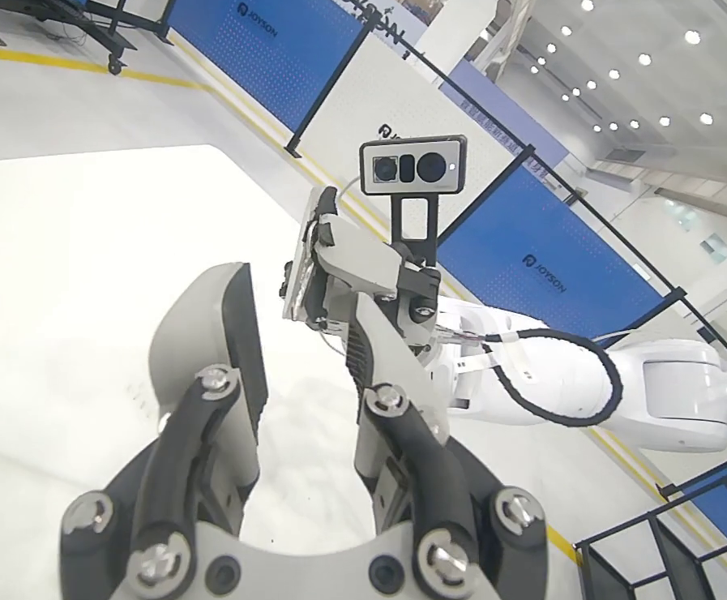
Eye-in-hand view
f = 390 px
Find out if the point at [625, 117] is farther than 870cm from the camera Nope
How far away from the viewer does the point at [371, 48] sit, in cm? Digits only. 278.7
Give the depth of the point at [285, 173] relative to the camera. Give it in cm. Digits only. 279.0
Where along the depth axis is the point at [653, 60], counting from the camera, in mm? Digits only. 4788
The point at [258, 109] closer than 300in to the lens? Yep
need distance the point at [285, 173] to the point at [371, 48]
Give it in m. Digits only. 1.084
